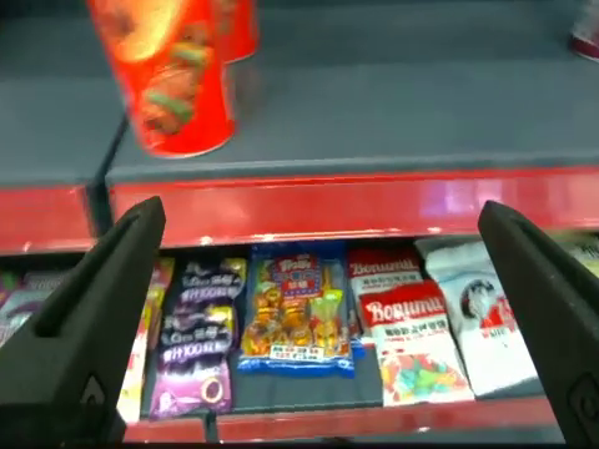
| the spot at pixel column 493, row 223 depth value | 12 centimeters |
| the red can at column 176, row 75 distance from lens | 22 centimeters |
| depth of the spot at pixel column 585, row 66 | 35 centimeters |
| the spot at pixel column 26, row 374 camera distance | 7 centimeters |
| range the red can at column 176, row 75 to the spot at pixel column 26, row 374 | 19 centimeters |
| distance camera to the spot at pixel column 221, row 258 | 69 centimeters |
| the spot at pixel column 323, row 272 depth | 66 centimeters |
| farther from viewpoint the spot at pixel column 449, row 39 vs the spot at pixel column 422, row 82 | the spot at pixel column 449, row 39 |
